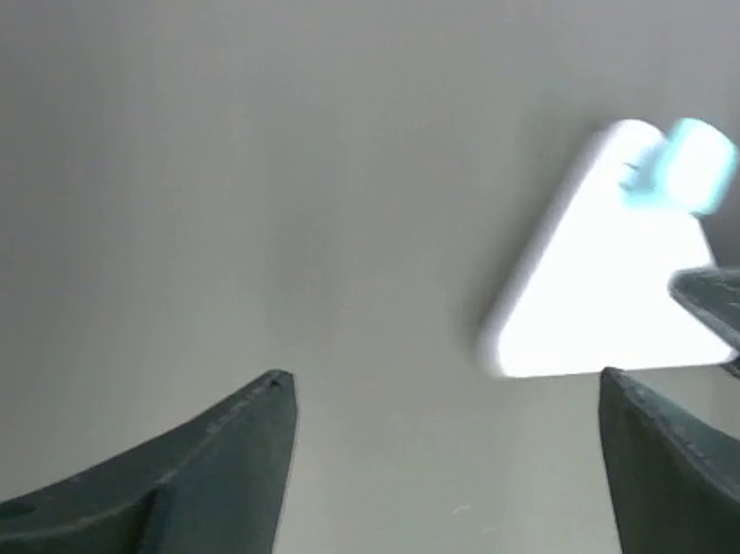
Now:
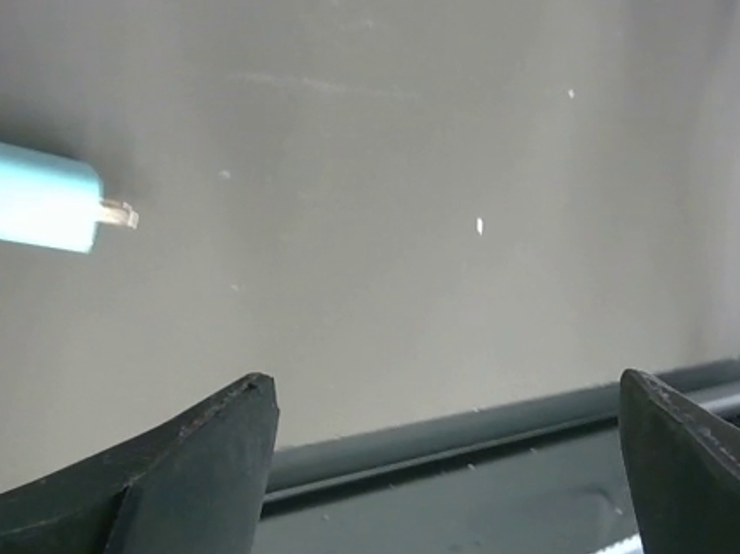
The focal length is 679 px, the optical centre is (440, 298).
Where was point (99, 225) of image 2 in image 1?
out of view
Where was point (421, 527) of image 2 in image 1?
out of view
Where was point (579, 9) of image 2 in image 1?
hidden
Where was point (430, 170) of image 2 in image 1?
out of view
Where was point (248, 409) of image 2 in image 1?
on the gripper
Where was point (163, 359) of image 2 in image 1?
out of view
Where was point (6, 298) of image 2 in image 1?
out of view
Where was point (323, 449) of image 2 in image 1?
out of view
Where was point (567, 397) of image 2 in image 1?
out of view
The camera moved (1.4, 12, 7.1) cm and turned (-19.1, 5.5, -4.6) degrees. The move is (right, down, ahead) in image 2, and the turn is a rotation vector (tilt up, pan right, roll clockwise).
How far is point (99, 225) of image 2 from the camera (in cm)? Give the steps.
Match in image 1: out of view, so can't triangulate
Depth ≈ 26.8 cm
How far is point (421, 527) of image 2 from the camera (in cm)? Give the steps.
Match in image 1: out of view, so can't triangulate
Depth ≈ 42.9 cm
